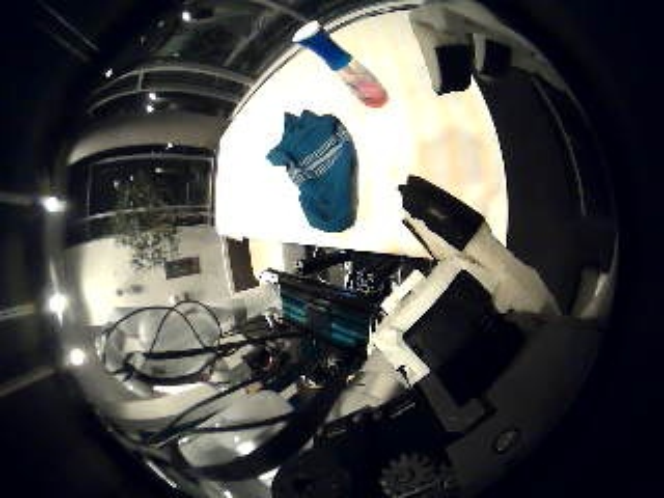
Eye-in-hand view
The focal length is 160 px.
the camera and the white tabletop seen at (447, 156) less than 600 mm apart?
yes
the camera and the crumpled teal cloth seen at (320, 171) less than 810 mm apart?
yes
the camera and the spot at pixel (220, 200) less than 1900 mm apart?
yes
the camera and the spot at pixel (212, 264) less than 4000 mm apart?
yes
the camera and the spot at pixel (274, 262) less than 2000 mm apart?
yes
the camera and the spot at pixel (384, 150) less than 200 mm apart?
no
In this picture, how far from the camera is the spot at pixel (308, 198)?
Roughly 420 mm.
Give me the range from the camera to the spot at pixel (320, 264).
Maybe 576 mm.
